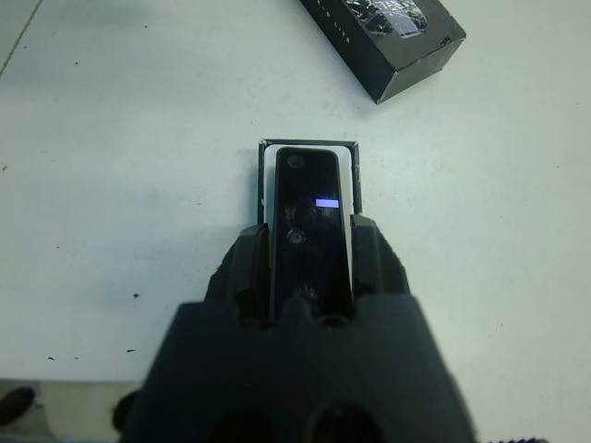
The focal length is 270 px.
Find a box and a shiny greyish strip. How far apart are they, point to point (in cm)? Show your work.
Box: at (392, 41), depth ≈ 14.5 cm
Shiny greyish strip: at (382, 17), depth ≈ 14.7 cm
Offset in the image plane ≈ 1.6 cm
Depth offset = 14.7 - 14.5 = 0.2 cm
Total distance = √(offset in the image plane² + depth offset²) = √(1.6² + 0.2²) = 1.6 cm
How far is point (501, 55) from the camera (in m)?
0.181
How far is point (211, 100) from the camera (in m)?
0.157
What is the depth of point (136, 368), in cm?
13.1
